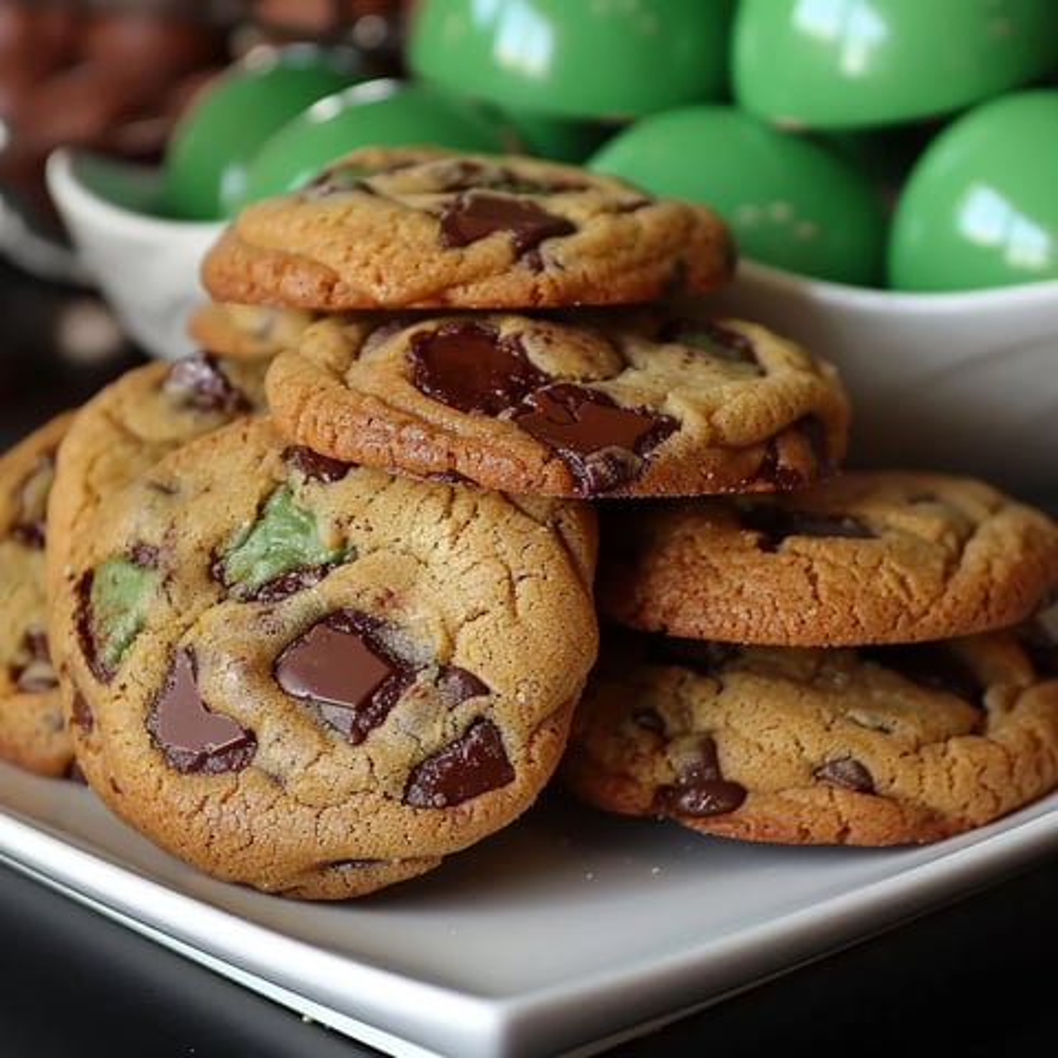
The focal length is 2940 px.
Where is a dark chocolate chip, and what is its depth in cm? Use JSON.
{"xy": [591, 433], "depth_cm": 41.4}
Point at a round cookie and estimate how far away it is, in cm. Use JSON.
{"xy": [565, 400], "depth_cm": 42.0}
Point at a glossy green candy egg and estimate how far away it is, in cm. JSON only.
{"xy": [759, 188], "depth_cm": 54.5}
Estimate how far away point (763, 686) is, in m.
0.44
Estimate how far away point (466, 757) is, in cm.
40.3
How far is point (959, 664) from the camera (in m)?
0.46
